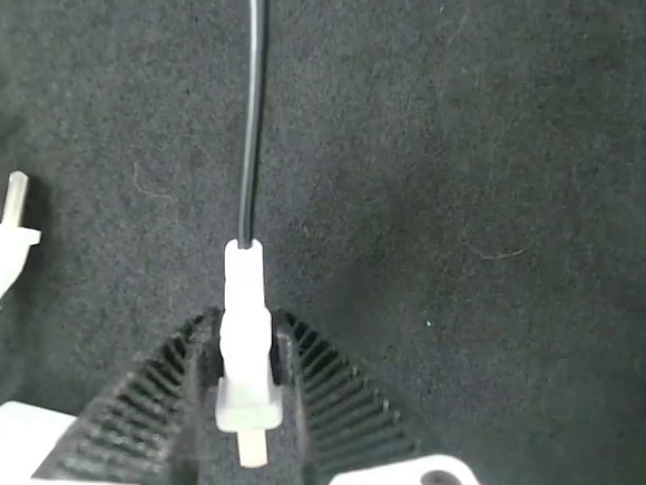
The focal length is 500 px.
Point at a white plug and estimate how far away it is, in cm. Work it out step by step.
Location: (248, 406)
Edges: (249, 248), (249, 466)
Span in pixels = 466 - 248 = 218 px
True span ~ 5.4 cm
Distance = focal length * true span / span in pixels = 500 * 5.4 / 218 = 12.4 cm
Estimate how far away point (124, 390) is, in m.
0.096
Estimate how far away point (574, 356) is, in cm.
14.2
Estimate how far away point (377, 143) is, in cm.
13.8
